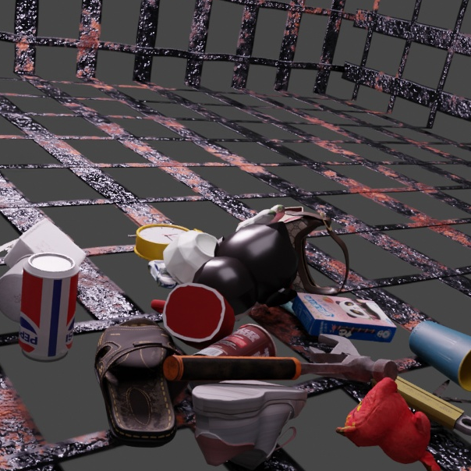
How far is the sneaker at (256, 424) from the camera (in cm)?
83.8
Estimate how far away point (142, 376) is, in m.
0.86
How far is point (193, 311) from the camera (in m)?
0.97
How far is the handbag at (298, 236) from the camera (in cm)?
122.7
